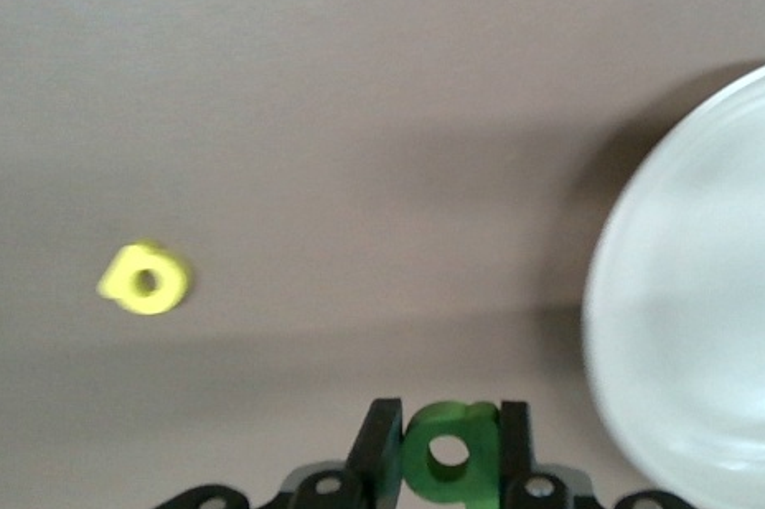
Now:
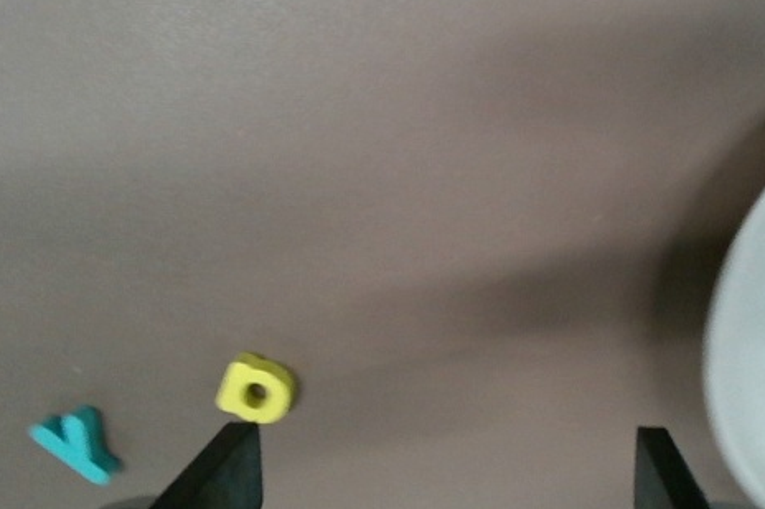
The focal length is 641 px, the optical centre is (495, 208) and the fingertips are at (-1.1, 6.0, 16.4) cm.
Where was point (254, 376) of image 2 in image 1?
[148, 262]
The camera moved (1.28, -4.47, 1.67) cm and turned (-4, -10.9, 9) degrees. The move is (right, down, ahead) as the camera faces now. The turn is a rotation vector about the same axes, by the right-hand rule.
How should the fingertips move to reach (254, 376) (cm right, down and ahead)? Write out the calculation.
Same point in image 1: (148, 262)
Lens distortion: small
With the camera's turn undone = (148, 262) rotated by (4, 10.9, -9) degrees = (302, 255)
Disparity in y = 255 - 376 = -121 px
Pixels from centre = 255 - 208 = 47 px
Depth = (focal length * move down - pixels from centre * move ahead) / disparity = (641 * (-4.47) - 47 * 1.67) / (-121) = (-2865.27 - 78.49) / (-121) = -2943.76 / (-121) = 24.3 cm
Right of the camera ≈ -9.3 cm
Down from the camera ≈ 6.5 cm
From the fingertips = (right, down, depth) - fingertips = (-9.3, 6.5, 24.3) - (-1.1, 6.0, 16.4) = (-8.2, 0.5, 7.9) cm
Is that point where the fingertips would close? no
